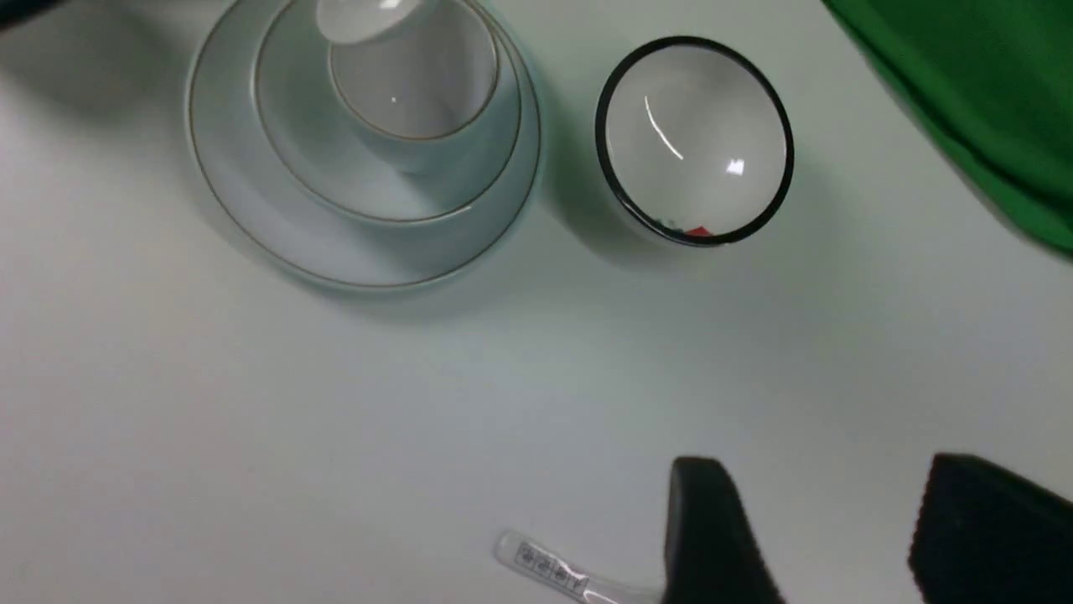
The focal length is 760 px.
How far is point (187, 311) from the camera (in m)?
0.373
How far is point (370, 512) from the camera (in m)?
0.382
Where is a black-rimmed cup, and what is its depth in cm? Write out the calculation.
Position in the image: (694, 139)
Opposite edges: (694, 38), (694, 247)
Size in the image = 247 - 38 = 209 px
True size ~ 11.5 cm
Distance from the camera = focal length * true size / size in the image = 760 * 11.5 / 209 = 41.8 cm
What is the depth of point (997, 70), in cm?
46.7
